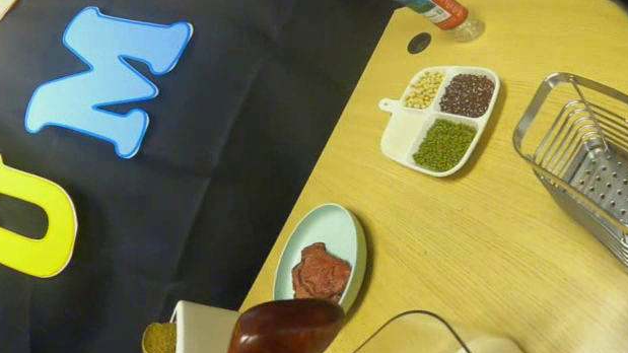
For the point at column 433, row 298 and the wooden table at column 507, row 251, whose distance to the camera is larger?
Answer:
the point at column 433, row 298
Which one is more in the foreground, the point at column 439, row 297 or the point at column 110, row 136?
Answer:
the point at column 439, row 297
camera to the point at column 193, row 293 distance pls
No need to be exact.
Answer:
about 27 inches
Report the depth value at the point at column 336, row 266. No need to be exact.
Answer:
about 16 inches
Need depth of the point at column 231, row 71 from the camera. No need to be exact.
Answer:
about 24 inches
What's the spatial distance between the point at column 193, row 293 and the wooden table at column 507, row 251? No need to be exact.
Answer:
about 27 inches
Is the point at column 45, row 100 less than 10 inches from the camera?
Answer:
no
